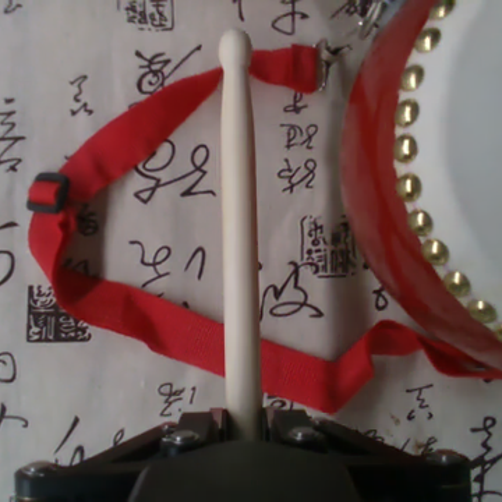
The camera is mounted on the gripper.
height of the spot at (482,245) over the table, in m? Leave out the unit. 0.113
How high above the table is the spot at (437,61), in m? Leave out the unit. 0.114
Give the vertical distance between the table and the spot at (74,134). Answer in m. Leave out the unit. 0.000
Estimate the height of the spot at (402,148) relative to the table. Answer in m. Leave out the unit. 0.108
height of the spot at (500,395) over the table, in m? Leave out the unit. 0.000
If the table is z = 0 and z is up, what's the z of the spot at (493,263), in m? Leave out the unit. 0.113
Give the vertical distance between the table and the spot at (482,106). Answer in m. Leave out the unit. 0.116
